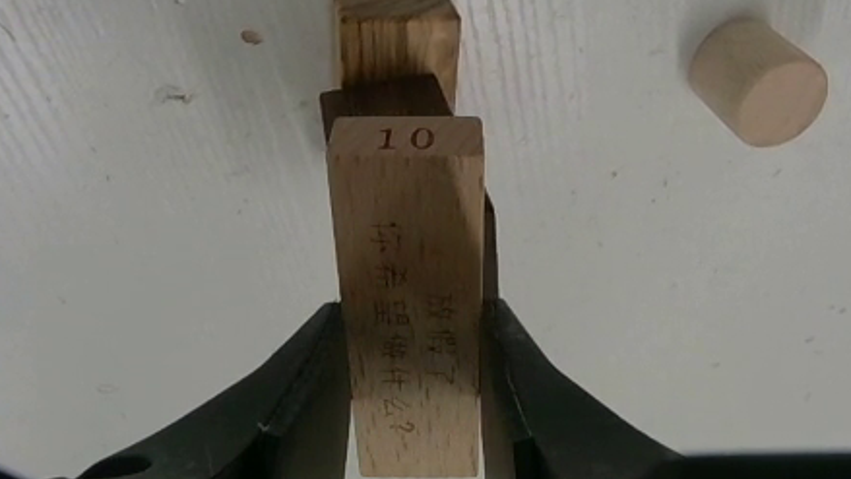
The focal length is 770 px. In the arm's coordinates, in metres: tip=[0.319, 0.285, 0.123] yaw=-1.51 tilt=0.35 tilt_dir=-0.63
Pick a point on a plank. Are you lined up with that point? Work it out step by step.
Plank: at (404, 173)
Spot straight below the gripper: (417, 318)
Error right in the image ~ -0.002 m
Error up in the image ~ 0.037 m
Image right, in the arm's axes = (cos(yaw), sin(yaw)) = (cos(-1.51), sin(-1.51)) = (0.061, -0.998)
Image up, in the arm's axes = (-sin(yaw), cos(yaw)) = (0.998, 0.061)
Move = error right * image right + error up * image up = -0.002 * (0.061, -0.998) + 0.037 * (0.998, 0.061) = (0.037, 0.004) m
Target = tip + move = (0.319, 0.285) + (0.037, 0.004) = (0.356, 0.289) m
Distance to move = sqrt(0.037**2 + 0.004**2) = 0.037 m
Lined up (within 0.02 m)? 0.037 >= 0.02, so no
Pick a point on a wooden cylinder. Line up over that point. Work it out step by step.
Wooden cylinder: at (753, 76)
Spot straight below the gripper: (417, 318)
Error right in the image ~ 0.109 m
Error up in the image ~ 0.010 m
Image right, in the arm's axes = (cos(yaw), sin(yaw)) = (cos(-1.51), sin(-1.51)) = (0.061, -0.998)
Image up, in the arm's axes = (-sin(yaw), cos(yaw)) = (0.998, 0.061)
Move = error right * image right + error up * image up = 0.109 * (0.061, -0.998) + 0.010 * (0.998, 0.061) = (0.017, -0.108) m
Target = tip + move = (0.319, 0.285) + (0.017, -0.108) = (0.336, 0.177) m
Distance to move = sqrt(0.017**2 + (-0.108)**2) = 0.109 m
Lined up already (within 0.02 m)? 0.109 >= 0.02, so no
